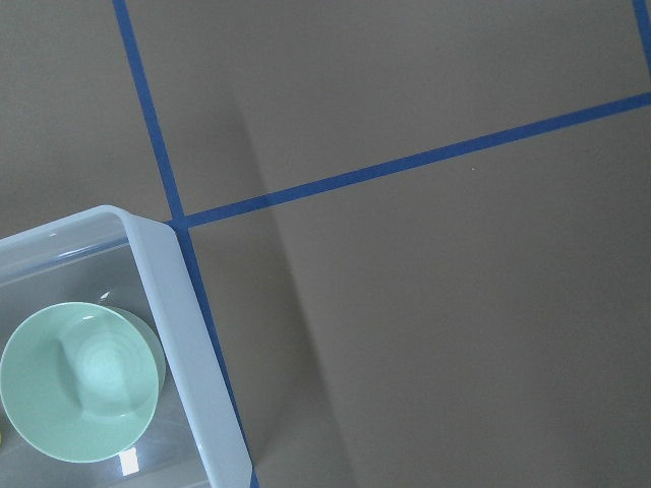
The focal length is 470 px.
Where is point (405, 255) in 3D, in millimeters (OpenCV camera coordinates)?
(64, 7, 382)

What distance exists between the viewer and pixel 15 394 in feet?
1.173

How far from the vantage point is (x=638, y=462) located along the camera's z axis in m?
0.385

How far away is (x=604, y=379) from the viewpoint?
38.3 cm

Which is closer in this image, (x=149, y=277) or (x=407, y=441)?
(x=149, y=277)

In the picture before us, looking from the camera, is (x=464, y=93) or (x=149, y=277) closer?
(x=149, y=277)

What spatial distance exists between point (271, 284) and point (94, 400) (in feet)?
0.580

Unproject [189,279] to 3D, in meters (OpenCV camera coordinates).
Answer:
(-0.111, 0.026, 0.385)

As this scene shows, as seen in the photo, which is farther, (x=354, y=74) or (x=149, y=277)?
(x=354, y=74)

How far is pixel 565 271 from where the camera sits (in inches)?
14.95

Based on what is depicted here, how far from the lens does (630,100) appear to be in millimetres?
373

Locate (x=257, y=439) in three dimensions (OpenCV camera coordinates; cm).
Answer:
(-5.6, 15.9, 39.0)

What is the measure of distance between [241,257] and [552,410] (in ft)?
0.925

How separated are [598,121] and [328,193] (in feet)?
0.729

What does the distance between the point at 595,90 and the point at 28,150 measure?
45.7 centimetres

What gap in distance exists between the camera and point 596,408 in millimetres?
384

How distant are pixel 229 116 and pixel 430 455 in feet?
1.053

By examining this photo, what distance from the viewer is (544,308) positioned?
38.1cm

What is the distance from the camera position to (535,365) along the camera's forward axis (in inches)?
15.08

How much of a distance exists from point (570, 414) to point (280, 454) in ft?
0.785

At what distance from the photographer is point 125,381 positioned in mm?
389
